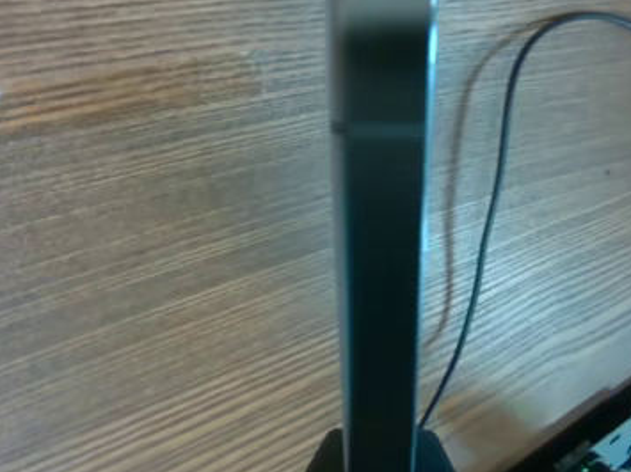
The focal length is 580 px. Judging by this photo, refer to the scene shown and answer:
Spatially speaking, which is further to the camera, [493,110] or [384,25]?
[493,110]

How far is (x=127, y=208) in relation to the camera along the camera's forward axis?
21.7 cm

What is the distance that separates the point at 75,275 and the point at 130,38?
3.36 inches

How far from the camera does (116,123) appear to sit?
0.204 m

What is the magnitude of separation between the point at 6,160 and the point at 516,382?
1.149 feet

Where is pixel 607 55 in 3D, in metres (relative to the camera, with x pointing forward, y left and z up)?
(0.318, -0.169, 0.105)

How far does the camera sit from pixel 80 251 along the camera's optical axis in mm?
214

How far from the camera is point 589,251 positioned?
38.9 cm

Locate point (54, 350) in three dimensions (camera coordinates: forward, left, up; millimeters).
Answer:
(223, 95, -43)

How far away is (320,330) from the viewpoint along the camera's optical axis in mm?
287

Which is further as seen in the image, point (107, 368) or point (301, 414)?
point (301, 414)

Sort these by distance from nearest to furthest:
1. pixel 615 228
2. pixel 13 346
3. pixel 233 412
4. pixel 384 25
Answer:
pixel 384 25 < pixel 13 346 < pixel 233 412 < pixel 615 228

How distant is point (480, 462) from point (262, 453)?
21.0 cm

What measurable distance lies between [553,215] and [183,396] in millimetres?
242

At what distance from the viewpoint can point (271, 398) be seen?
288mm

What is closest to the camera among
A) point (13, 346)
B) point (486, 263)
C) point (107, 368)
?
point (13, 346)

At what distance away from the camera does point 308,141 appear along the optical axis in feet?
0.797

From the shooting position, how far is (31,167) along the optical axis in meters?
0.196

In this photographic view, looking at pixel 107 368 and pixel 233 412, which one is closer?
pixel 107 368

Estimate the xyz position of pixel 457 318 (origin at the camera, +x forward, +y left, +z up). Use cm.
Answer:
(34.1, -8.7, -5.0)

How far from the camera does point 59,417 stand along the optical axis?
235mm

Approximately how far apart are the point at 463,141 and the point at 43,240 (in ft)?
0.627

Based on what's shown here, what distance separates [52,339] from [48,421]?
37mm
